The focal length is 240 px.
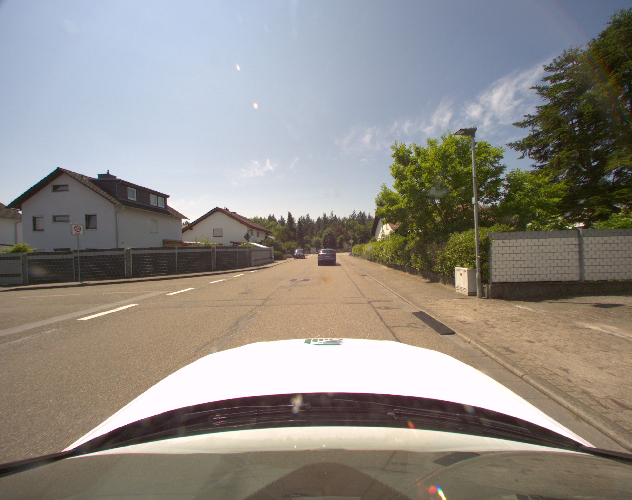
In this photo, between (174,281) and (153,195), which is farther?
(153,195)

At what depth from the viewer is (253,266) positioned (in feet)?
71.3

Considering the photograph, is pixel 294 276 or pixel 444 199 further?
pixel 294 276

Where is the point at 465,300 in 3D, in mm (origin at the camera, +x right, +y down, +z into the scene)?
(3923, 1387, 6388)

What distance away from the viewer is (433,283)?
9.50 meters

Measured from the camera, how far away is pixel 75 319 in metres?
5.28

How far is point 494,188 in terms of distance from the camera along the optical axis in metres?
10.7

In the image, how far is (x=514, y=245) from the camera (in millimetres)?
6713

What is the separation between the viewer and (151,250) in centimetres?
1589

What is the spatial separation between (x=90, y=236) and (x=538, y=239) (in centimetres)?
2846

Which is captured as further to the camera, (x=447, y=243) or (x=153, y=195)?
(x=153, y=195)

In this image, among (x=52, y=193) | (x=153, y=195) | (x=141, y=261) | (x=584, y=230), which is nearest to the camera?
(x=584, y=230)

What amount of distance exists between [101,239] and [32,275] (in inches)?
241

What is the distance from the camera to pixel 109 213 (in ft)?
64.6

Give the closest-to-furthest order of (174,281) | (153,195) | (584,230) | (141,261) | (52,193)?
(584,230) → (174,281) → (141,261) → (52,193) → (153,195)

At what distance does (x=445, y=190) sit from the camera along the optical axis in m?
10.4

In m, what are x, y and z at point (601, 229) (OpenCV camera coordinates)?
(8.21, -0.56, 6.90)

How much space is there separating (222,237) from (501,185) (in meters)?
34.9

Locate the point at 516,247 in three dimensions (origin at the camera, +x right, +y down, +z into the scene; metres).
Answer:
(5.58, -0.02, 6.74)

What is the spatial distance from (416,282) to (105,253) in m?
18.1

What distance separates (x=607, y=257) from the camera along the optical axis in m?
6.66

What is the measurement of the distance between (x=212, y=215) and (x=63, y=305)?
32.0m

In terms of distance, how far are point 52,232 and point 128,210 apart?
592cm
